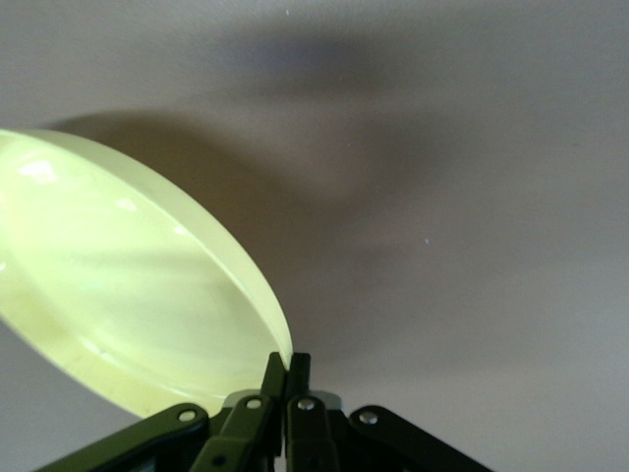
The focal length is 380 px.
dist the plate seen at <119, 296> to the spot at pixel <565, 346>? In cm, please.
27.0 centimeters
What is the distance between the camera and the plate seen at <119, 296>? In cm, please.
17.3 centimeters
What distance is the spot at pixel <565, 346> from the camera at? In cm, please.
24.9 centimeters
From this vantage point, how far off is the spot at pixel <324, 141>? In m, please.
0.182 meters
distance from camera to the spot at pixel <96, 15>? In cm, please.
15.5 centimeters
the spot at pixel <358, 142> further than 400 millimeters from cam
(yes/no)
no
